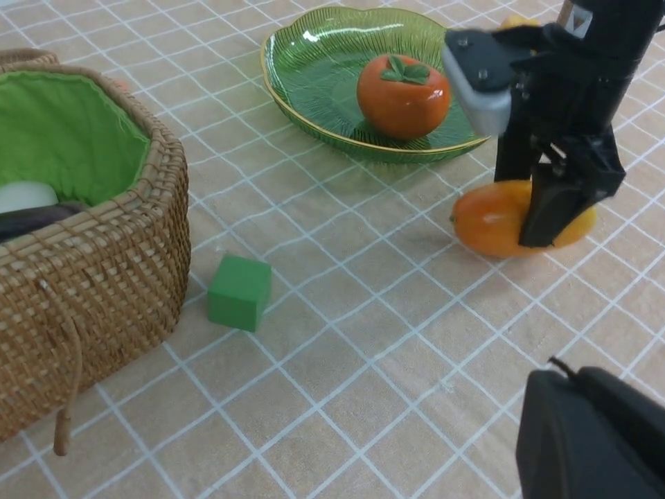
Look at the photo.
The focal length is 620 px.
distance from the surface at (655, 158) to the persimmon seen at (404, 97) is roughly 30.7 cm
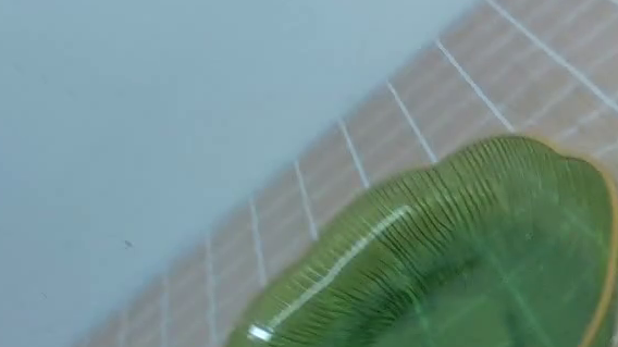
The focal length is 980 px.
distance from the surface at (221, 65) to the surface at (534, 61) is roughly 25.6 cm
